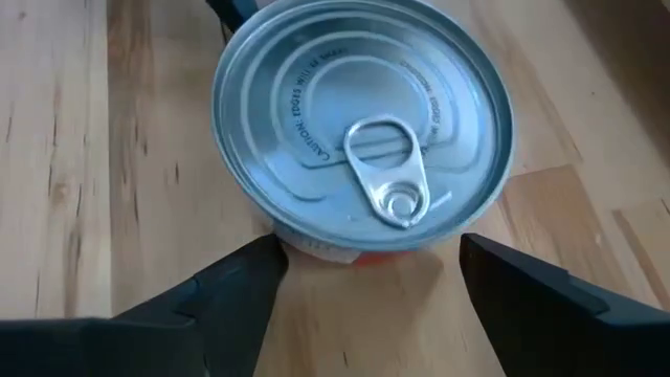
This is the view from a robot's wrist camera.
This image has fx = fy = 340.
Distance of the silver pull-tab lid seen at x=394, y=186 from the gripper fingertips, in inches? Estimated at 1.2 inches.
